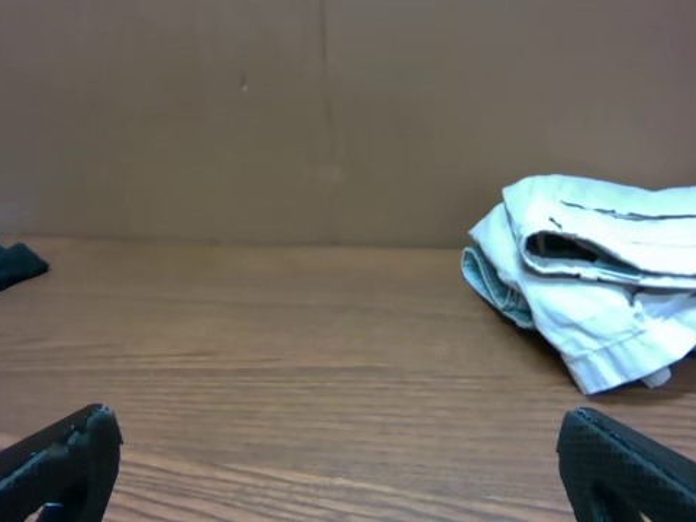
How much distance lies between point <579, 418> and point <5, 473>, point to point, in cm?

~9.5cm

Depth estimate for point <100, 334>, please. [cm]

It's roughly 47.5cm from the lens.

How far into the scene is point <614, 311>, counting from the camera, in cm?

Its depth is about 35.6cm.

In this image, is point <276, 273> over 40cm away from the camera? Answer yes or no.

yes

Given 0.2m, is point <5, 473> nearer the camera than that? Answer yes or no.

yes

